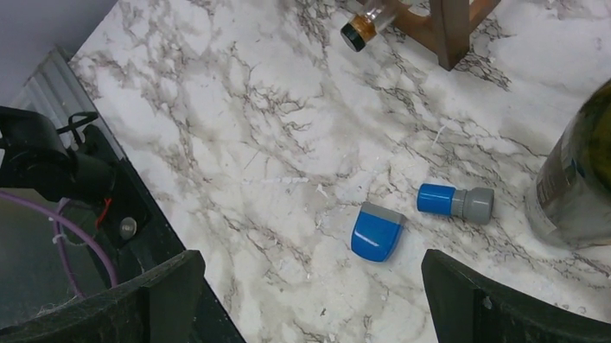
If the small blue plastic cap at column 435, row 194 were pushed sideways until it fit snugly against the wine bottle at column 608, row 196, which way would it travel in the photo, right or left? -> Right
To bring the camera into contact with one of the wine bottle at column 608, row 196 or the small blue plastic cap at column 435, row 194, which needs more travel? -> The small blue plastic cap
Placing cropped thumbnails of the small blue plastic cap at column 435, row 194 and the wine bottle at column 608, row 196 side by side in their original left-to-right order, which would be at the left end, the small blue plastic cap at column 435, row 194 or the wine bottle at column 608, row 196? -> The small blue plastic cap
If a ripple spread out evenly in all directions from the camera, which object would it pass second, the wine bottle at column 608, row 196 or the small blue plastic cap at column 435, row 194? -> The small blue plastic cap
